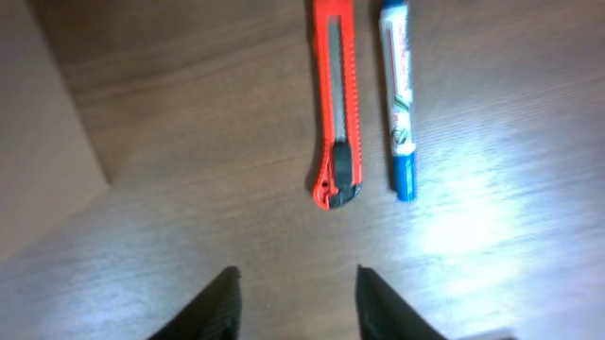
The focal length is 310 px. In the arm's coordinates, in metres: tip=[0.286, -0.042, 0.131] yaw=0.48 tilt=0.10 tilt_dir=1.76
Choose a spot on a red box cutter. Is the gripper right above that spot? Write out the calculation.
Red box cutter: at (337, 188)
Going straight down, the gripper lands at: (295, 154)
Offset right in the picture ≈ 0.031 m
Offset up in the picture ≈ -0.023 m
Picture right, in the arm's axes = (cos(yaw), sin(yaw)) = (cos(0.48), sin(0.48)) = (0.887, 0.462)
Picture up, in the arm's axes = (-sin(yaw), cos(yaw)) = (-0.462, 0.887)
Move = offset right × picture right + offset up × picture up = 0.031 × (0.887, 0.462) + (-0.023) × (-0.462, 0.887) = (0.038, -0.006) m
Goal = tip + move = (0.286, -0.042) + (0.038, -0.006) = (0.324, -0.048) m
Distance to move = √(0.038² + (-0.006)²) = 0.038 m
Lined up (within 0.02 m)? 0.038 ≥ 0.02, so no
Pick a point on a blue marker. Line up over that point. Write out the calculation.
Blue marker: at (402, 133)
Going straight down, the gripper lands at: (295, 154)
Offset right in the picture ≈ 0.073 m
Offset up in the picture ≈ 0.019 m
Picture right, in the arm's axes = (cos(yaw), sin(yaw)) = (cos(0.48), sin(0.48)) = (0.887, 0.462)
Picture up, in the arm's axes = (-sin(yaw), cos(yaw)) = (-0.462, 0.887)
Move = offset right × picture right + offset up × picture up = 0.073 × (0.887, 0.462) + 0.019 × (-0.462, 0.887) = (0.056, 0.051) m
Goal = tip + move = (0.286, -0.042) + (0.056, 0.051) = (0.342, 0.009) m
Distance to move = √(0.056² + 0.051²) = 0.076 m
Lined up before the move (within 0.02 m)? 0.076 ≥ 0.02, so no
